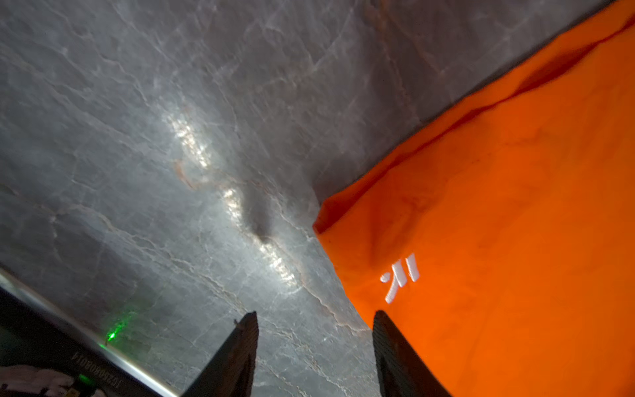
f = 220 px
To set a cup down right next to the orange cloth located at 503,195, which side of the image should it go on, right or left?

Right.

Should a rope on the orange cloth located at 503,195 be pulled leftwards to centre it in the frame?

Yes.

